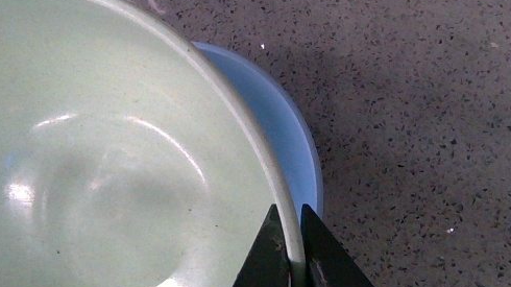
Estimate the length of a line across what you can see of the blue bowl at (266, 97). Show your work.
Physical size: about 7.1 cm
Opposite edges: (231, 51), (323, 204)
Size in pixels = sqrt((323 - 231)^2 + (204 - 51)^2) = 179 px
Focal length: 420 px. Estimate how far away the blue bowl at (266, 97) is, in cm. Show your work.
Distance from the camera = focal length * physical size / size in pixels = 420 * 7.1 / 179 = 16.7 cm
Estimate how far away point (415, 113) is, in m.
0.20
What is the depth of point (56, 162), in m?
0.14
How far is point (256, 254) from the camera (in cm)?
8.0
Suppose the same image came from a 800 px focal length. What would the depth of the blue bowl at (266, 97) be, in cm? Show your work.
Distance from the camera = focal length * physical size / size in pixels = 800 * 7.1 / 179 = 31.7 cm
